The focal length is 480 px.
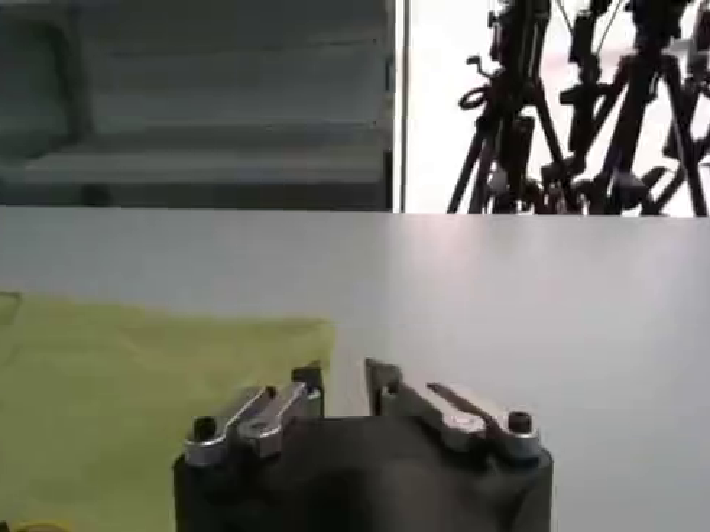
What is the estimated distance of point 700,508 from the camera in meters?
0.21

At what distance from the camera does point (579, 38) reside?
3.070 ft

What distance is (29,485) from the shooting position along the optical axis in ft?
0.72

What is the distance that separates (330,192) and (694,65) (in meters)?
0.86

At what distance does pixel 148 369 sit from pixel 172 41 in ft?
3.98

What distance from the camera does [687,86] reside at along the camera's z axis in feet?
3.36

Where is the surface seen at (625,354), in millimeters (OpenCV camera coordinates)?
(169, 56, 304)

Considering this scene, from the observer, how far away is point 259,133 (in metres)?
1.23

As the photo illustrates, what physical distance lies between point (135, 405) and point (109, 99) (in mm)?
1341

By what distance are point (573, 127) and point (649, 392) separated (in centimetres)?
86.5

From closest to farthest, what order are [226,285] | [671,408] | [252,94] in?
[671,408]
[226,285]
[252,94]

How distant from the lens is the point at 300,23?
3.924 feet

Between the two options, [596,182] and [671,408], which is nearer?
[671,408]

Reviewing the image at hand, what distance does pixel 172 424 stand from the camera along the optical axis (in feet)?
0.82

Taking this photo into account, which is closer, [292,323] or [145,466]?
[145,466]

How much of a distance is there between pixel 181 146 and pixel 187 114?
211 millimetres

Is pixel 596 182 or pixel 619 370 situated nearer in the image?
pixel 619 370

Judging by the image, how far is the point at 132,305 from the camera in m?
0.37

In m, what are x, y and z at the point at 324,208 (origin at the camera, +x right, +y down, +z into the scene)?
(-0.086, -0.158, 1.336)

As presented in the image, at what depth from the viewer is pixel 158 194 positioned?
4.480 ft

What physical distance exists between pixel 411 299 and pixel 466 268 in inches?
2.92

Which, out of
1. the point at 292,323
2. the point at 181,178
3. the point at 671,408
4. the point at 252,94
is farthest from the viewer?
the point at 252,94

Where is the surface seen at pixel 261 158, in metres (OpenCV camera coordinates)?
(-0.206, -0.234, 1.042)
